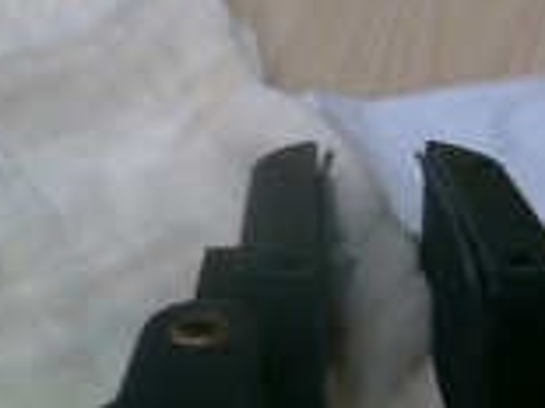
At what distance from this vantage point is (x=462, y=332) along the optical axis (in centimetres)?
8.1

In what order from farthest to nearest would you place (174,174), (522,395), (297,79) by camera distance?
(297,79) → (174,174) → (522,395)

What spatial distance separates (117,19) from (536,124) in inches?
3.32

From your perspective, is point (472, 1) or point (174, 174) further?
point (472, 1)

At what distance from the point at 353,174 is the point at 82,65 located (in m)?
0.066

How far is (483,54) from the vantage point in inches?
6.29

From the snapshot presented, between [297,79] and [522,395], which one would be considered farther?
[297,79]

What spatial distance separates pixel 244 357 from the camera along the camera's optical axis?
63 millimetres

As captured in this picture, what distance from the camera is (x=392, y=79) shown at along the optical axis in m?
0.155

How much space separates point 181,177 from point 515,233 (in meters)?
0.054

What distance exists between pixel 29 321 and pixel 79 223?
16 mm

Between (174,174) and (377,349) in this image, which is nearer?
(377,349)

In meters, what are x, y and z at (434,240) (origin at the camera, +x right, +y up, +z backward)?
(0.020, -0.005, -0.095)

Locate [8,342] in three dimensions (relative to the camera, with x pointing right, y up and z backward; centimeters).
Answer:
(-3.9, -2.0, -11.5)

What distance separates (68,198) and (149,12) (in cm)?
4.9

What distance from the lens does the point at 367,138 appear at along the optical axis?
0.127 metres

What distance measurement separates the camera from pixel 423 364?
105mm

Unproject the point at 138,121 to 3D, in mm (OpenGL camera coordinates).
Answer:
(-23, 15, -134)

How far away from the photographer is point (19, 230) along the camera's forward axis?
0.414ft

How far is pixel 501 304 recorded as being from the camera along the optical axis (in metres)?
0.072

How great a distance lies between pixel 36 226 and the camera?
0.392 feet

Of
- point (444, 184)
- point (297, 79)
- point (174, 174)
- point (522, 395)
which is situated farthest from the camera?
point (297, 79)
